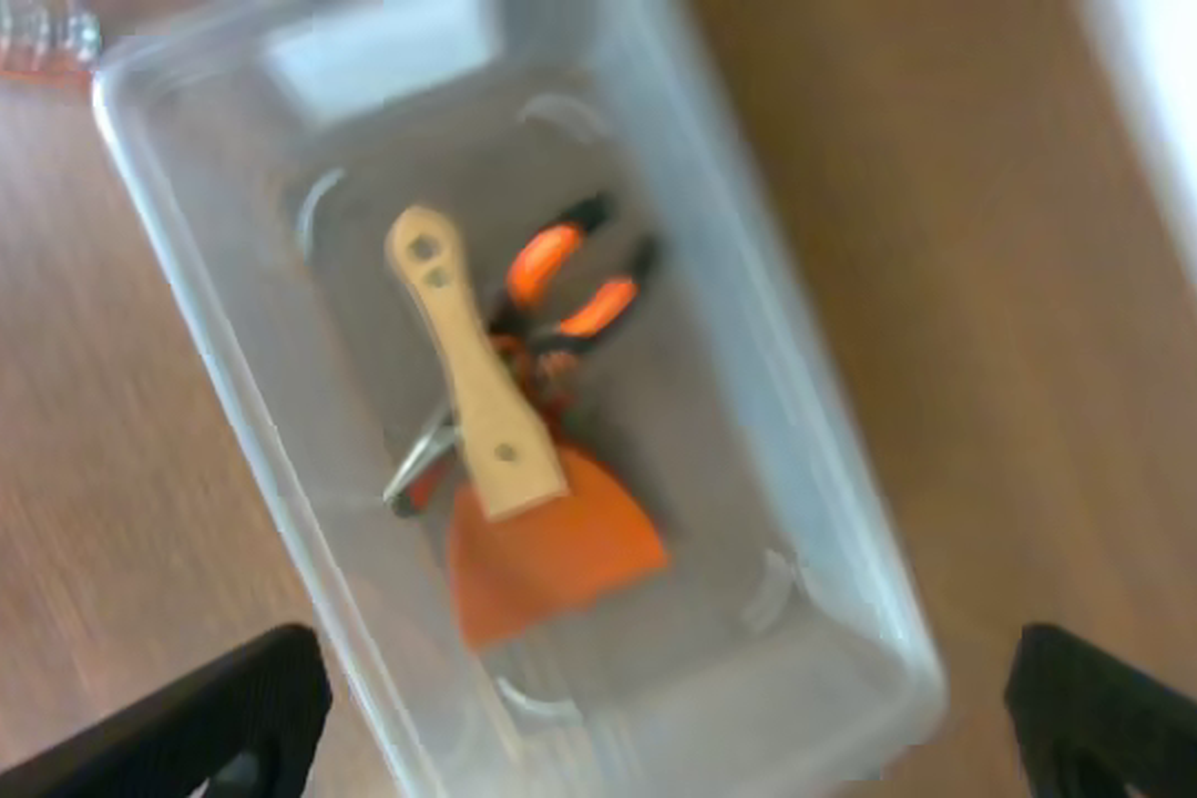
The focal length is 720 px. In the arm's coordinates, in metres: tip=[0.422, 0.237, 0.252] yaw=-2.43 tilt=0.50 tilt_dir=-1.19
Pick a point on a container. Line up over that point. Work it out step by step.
Container: pixel (834, 475)
Spot straight below the gripper: (574, 493)
Error right in the image ≈ 0.136 m
Error up in the image ≈ 0.004 m
Image right, in the arm's axes = (cos(yaw), sin(yaw)) = (cos(-2.43), sin(-2.43)) = (-0.757, -0.653)
Image up, in the arm's axes = (-sin(yaw), cos(yaw)) = (0.653, -0.757)
Move = error right * image right + error up * image up = 0.136 * (-0.757, -0.653) + 0.004 * (0.653, -0.757) = (-0.100, -0.092) m
Goal = tip + move = (0.422, 0.237) + (-0.100, -0.092) = (0.322, 0.145) m
Distance to move = sqrt((-0.100)^2 + (-0.092)^2) = 0.136 m
Lined up before the move (within 0.02 m)? 0.136 >= 0.02, so no
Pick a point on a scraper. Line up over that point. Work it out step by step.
Scraper: pixel (473, 366)
Spot straight below the gripper: (574, 493)
Error right in the image ≈ -0.045 m
Error up in the image ≈ 0.056 m
Image right, in the arm's axes = (cos(yaw), sin(yaw)) = (cos(-2.43), sin(-2.43)) = (-0.757, -0.653)
Image up, in the arm's axes = (-sin(yaw), cos(yaw)) = (0.653, -0.757)
Move = error right * image right + error up * image up = -0.045 * (-0.757, -0.653) + 0.056 * (0.653, -0.757) = (0.071, -0.013) m
Goal = tip + move = (0.422, 0.237) + (0.071, -0.013) = (0.493, 0.224) m
Distance to move = sqrt(0.071^2 + (-0.013)^2) = 0.072 m
Lined up before the move (within 0.02 m)? 0.072 >= 0.02, so no
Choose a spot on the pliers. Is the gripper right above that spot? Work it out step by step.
Pliers: pixel (544, 264)
Spot straight below the gripper: (574, 493)
Error right in the image ≈ -0.014 m
Error up in the image ≈ 0.107 m
Image right, in the arm's axes = (cos(yaw), sin(yaw)) = (cos(-2.43), sin(-2.43)) = (-0.757, -0.653)
Image up, in the arm's axes = (-sin(yaw), cos(yaw)) = (0.653, -0.757)
Move = error right * image right + error up * image up = -0.014 * (-0.757, -0.653) + 0.107 * (0.653, -0.757) = (0.080, -0.072) m
Goal = tip + move = (0.422, 0.237) + (0.080, -0.072) = (0.502, 0.165) m
Distance to move = sqrt(0.080^2 + (-0.072)^2) = 0.108 m
Lined up (within 0.02 m)? 0.108 >= 0.02, so no
